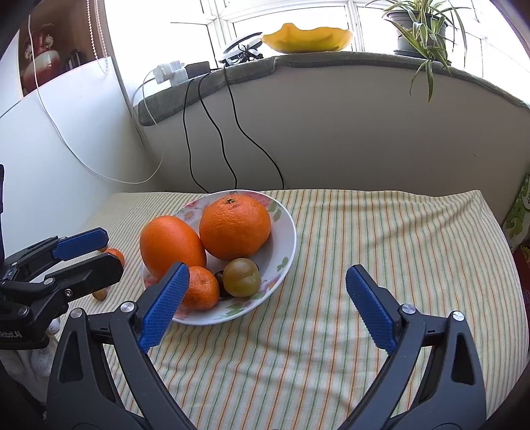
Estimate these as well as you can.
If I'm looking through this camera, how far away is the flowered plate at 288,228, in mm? approx. 201 millimetres
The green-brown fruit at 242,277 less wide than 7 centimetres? yes
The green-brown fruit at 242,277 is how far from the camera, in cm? approx. 15 centimetres
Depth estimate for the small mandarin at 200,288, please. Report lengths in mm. approx. 145 millimetres
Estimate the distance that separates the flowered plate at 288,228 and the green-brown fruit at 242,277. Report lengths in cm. approx. 7 centimetres
